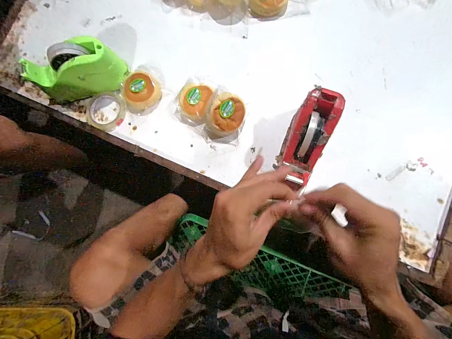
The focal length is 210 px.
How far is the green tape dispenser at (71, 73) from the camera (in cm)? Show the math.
Edge pixels: (25, 79), (118, 56)
Real size: about 22.4 cm
Apparent size = sqrt((118 - 25)^2 + (79 - 56)^2) = 96 px
Depth = focal length * real size / apparent size = 210 * 22.4 / 96 = 49.0 cm
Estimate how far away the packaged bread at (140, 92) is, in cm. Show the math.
Edge pixels: (142, 65), (142, 114)
Real size: about 12.0 cm
Apparent size = 114 - 65 = 49 px
Depth = focal length * real size / apparent size = 210 * 12.0 / 49 = 51.4 cm
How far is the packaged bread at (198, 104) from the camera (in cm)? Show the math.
Edge pixels: (205, 81), (189, 125)
Real size: about 11.1 cm
Apparent size = sqrt((205 - 189)^2 + (125 - 81)^2) = 47 px
Depth = focal length * real size / apparent size = 210 * 11.1 / 47 = 49.6 cm
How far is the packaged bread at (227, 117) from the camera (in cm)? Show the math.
Edge pixels: (224, 91), (224, 143)
Real size: about 11.9 cm
Apparent size = 143 - 91 = 52 px
Depth = focal length * real size / apparent size = 210 * 11.9 / 52 = 48.1 cm
